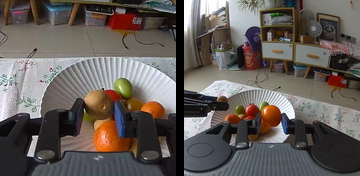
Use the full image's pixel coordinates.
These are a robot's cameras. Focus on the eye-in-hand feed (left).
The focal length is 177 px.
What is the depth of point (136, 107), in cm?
22.8
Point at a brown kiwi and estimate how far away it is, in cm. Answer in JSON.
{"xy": [98, 104], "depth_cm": 14.9}
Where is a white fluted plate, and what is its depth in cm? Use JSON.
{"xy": [80, 73], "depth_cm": 26.1}
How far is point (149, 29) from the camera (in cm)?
130.6
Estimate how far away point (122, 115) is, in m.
0.115
